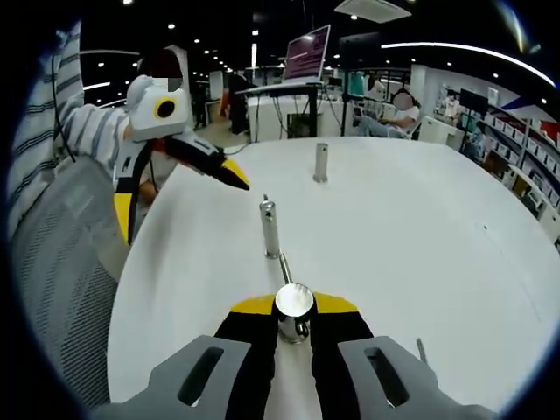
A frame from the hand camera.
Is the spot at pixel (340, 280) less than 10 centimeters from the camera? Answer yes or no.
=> No
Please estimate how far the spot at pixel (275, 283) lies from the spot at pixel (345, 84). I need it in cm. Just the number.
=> 187.1
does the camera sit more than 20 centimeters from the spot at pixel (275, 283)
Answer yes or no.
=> No
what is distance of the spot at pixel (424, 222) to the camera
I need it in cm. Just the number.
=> 22.2
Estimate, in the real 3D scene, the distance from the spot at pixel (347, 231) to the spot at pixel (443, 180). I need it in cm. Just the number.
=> 34.5
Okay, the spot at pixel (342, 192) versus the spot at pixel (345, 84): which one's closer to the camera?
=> spot at pixel (342, 192)
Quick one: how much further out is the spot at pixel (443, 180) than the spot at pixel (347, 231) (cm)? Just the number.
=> 11.8
